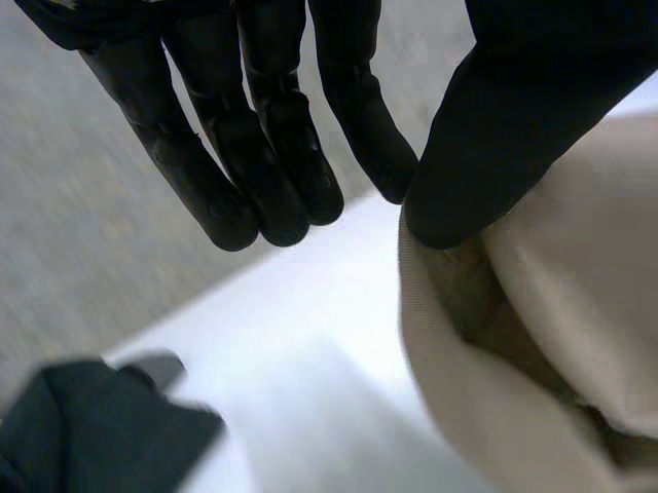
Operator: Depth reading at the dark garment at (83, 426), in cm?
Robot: The dark garment at (83, 426) appears at a camera distance of 33.5 centimetres.
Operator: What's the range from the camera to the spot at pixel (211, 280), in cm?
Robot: The camera sees the spot at pixel (211, 280) at a depth of 62.3 centimetres.
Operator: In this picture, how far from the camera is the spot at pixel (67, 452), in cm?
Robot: The distance between the lens and the spot at pixel (67, 452) is 31.9 centimetres.
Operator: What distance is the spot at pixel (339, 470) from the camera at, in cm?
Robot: The spot at pixel (339, 470) lies at roughly 23.1 centimetres from the camera.
